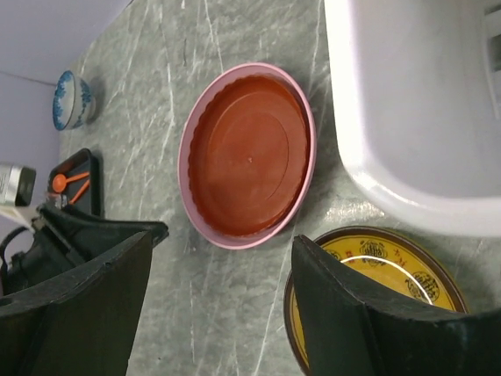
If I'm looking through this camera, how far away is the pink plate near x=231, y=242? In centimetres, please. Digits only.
37.0
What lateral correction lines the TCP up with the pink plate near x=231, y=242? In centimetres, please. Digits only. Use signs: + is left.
-0.4
